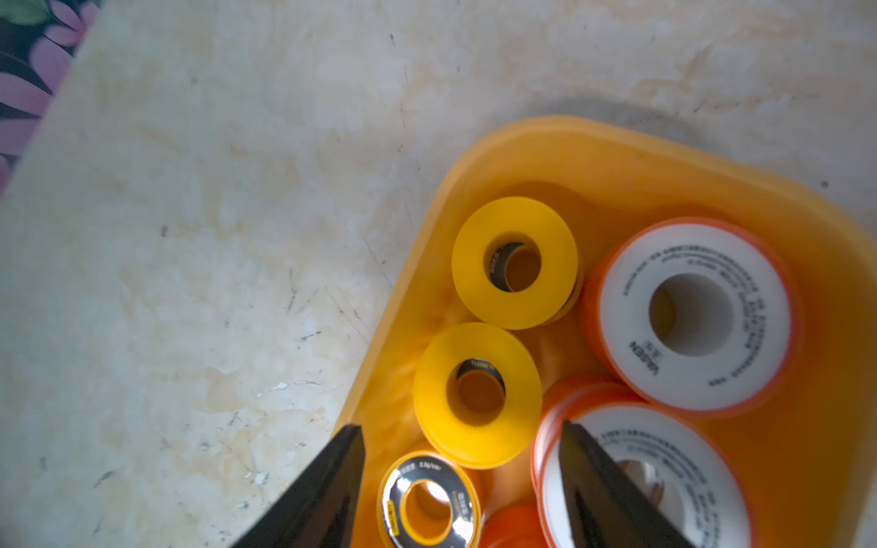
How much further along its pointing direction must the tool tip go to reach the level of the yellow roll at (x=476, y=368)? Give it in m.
0.045 m more.
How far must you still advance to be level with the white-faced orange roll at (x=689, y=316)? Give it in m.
Roughly 0.059 m ahead of the tips.
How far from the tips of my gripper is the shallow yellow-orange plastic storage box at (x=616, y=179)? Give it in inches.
I estimate 4.8 in.
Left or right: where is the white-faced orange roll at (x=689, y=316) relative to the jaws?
Hmm, right.
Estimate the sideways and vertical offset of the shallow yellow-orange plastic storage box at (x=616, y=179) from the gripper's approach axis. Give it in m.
It's 0.074 m to the right and 0.059 m up in the gripper's frame.
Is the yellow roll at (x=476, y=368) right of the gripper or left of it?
Easy: right.
